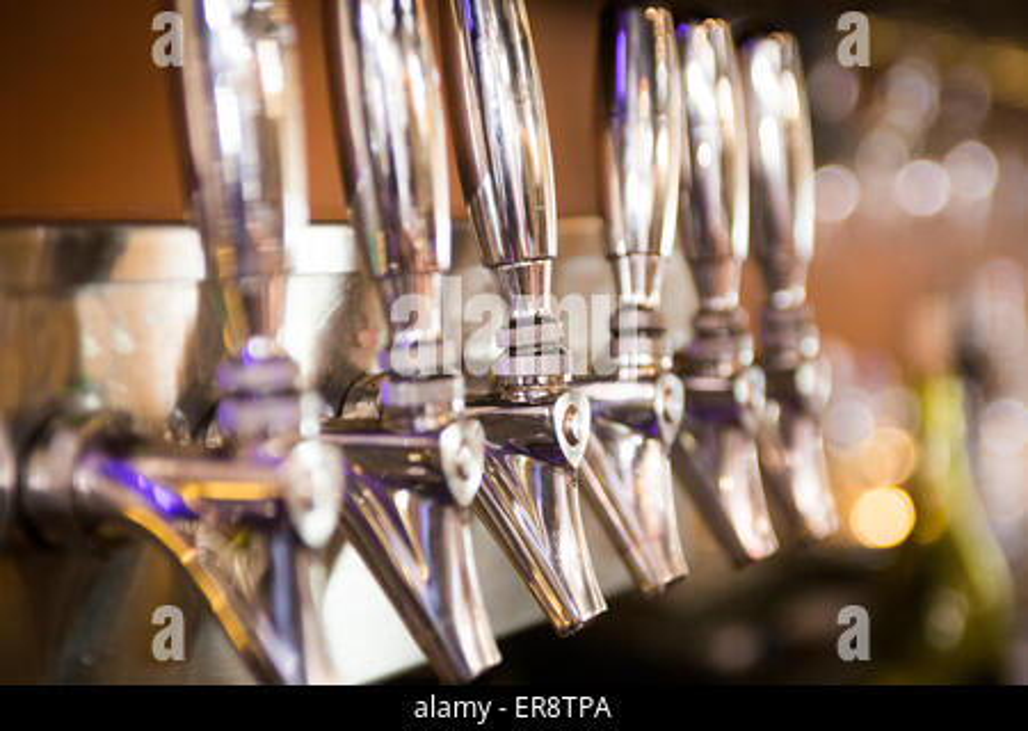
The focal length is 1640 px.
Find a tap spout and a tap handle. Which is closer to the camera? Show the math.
Tap spout: pixel (202, 526), depth ≈ 46.2 cm
Tap handle: pixel (713, 163), depth ≈ 60.2 cm
Comparison: 46.2 < 60.2
Closer to the camera: tap spout
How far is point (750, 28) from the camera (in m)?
0.651
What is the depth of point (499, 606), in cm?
70.1
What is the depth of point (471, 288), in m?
0.657
